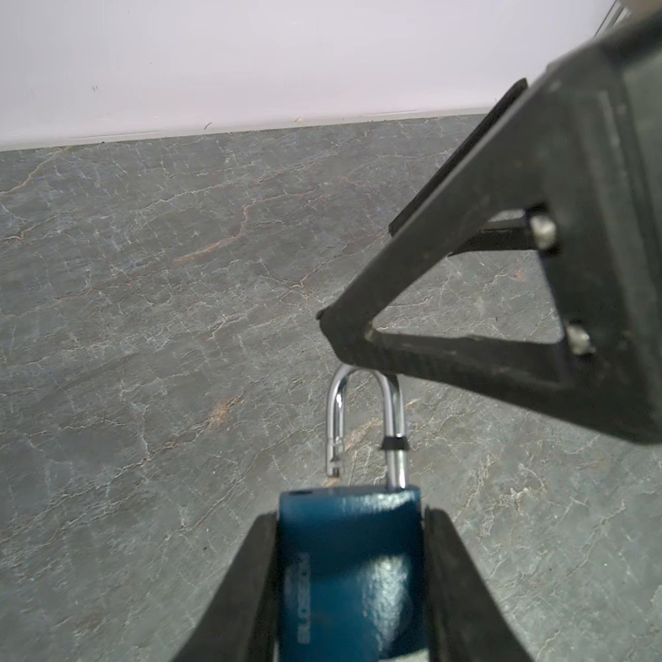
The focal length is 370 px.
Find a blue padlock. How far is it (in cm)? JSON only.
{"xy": [349, 532], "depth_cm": 8.6}
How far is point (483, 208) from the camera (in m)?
0.070
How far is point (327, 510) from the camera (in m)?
0.088
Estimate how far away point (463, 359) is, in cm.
9.1
